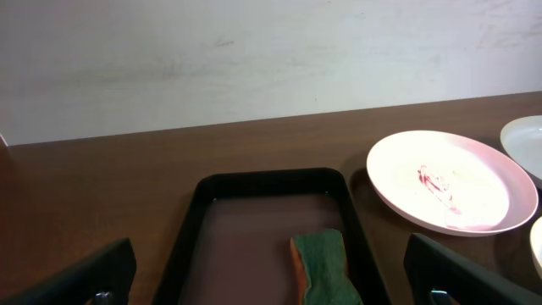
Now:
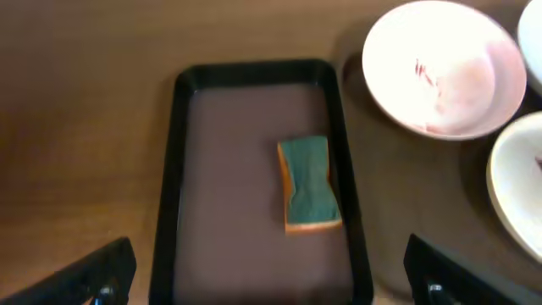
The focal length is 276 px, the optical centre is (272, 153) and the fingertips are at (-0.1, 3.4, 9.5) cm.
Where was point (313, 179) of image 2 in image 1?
[330, 270]
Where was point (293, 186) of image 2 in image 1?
[308, 280]
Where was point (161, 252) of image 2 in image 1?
out of view
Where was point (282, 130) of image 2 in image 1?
[295, 231]
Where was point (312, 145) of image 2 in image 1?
[325, 236]
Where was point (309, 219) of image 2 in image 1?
out of view
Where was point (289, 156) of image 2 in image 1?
[302, 248]
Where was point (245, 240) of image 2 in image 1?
out of view
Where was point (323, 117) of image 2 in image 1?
[337, 221]
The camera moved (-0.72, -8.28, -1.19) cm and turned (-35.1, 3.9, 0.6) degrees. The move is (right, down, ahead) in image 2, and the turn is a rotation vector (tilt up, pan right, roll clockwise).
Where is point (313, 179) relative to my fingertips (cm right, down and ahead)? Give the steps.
Same point in image 1: (330, 270)
Lens distortion: small
Corrected for the turn = (330, 270) rotated by (35.1, -3.9, -0.6) degrees = (308, 93)
Disparity in y = 93 − 179 = -86 px
Pixels from centre = 93 − 153 = -60 px
Depth = (focal length × move down − pixels from centre × move ahead) / disparity = (276 × (-8.28) − (-60) × (-1.19)) / (-86) = (-2285.28 − 71.4) / (-86) = -2356.68 / (-86) = 27.4 cm
Right of the camera = (x − centre x) × depth / focal length = (313 − 272) × 27.4 / 276 = 4.1 cm
Down from the camera = (y − centre y) × depth / focal length = (179 − 153) × 27.4 / 276 = 2.6 cm
Offset = (right, down, depth) − fingertips = (4.1, 2.6, 27.4) − (-0.1, 3.4, 9.5) = (4.2, -0.8, 17.9) cm
If I closed now, would that point be between the fingertips? no
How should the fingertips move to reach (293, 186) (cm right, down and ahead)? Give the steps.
Same point in image 1: (308, 280)
Lens distortion: small
Corrected for the turn = (308, 280) rotated by (35.1, -3.9, -0.6) degrees = (287, 102)
Disparity in y = 102 − 186 = -84 px
Pixels from centre = 102 − 153 = -51 px
Depth = (focal length × move down − pixels from centre × move ahead) / disparity = (276 × (-8.28) − (-51) × (-1.19)) / (-84) = (-2285.28 − 60.69) / (-84) = -2345.97 / (-84) = 27.9 cm
Right of the camera = (x − centre x) × depth / focal length = (293 − 272) × 27.9 / 276 = 2.1 cm
Down from the camera = (y − centre y) × depth / focal length = (186 − 153) × 27.9 / 276 = 3.3 cm
Offset = (right, down, depth) − fingertips = (2.1, 3.3, 27.9) − (-0.1, 3.4, 9.5) = (2.2, -0.1, 18.4) cm
If I closed now, would that point be between the fingertips? no
